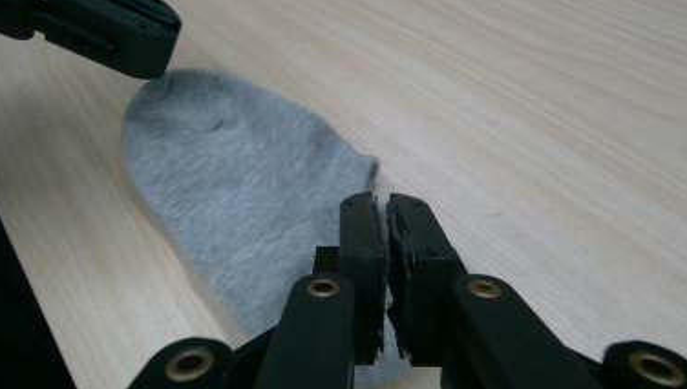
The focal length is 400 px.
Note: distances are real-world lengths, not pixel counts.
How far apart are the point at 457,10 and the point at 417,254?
0.21 m

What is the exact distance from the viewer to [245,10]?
10.06 inches

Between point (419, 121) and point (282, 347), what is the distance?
15.6cm

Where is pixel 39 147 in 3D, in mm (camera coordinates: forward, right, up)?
(210, -162, 25)

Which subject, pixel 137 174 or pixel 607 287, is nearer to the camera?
pixel 607 287

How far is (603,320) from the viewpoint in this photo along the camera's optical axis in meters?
0.14

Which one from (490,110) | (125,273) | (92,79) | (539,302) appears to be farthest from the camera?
(92,79)

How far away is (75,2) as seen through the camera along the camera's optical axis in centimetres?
14.1

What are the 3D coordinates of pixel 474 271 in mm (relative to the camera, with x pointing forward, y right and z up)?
(152, 51, -30)

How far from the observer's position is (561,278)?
0.15 meters

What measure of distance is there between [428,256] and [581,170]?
132mm

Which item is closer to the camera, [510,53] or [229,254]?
[229,254]

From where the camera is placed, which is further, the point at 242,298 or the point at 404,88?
the point at 404,88

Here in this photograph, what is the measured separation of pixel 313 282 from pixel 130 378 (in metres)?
0.12

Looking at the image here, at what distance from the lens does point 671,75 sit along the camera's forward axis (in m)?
0.19

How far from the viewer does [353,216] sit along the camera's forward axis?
90 millimetres

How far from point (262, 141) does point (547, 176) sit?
129mm

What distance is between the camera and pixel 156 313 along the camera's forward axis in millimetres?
157

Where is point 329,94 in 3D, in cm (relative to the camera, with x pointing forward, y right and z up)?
(20.9, -0.7, 5.3)

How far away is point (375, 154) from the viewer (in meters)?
0.19

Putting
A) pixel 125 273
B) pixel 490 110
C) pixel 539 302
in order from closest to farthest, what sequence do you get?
pixel 539 302, pixel 125 273, pixel 490 110

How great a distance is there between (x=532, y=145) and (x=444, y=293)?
0.13m

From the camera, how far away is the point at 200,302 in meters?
0.16
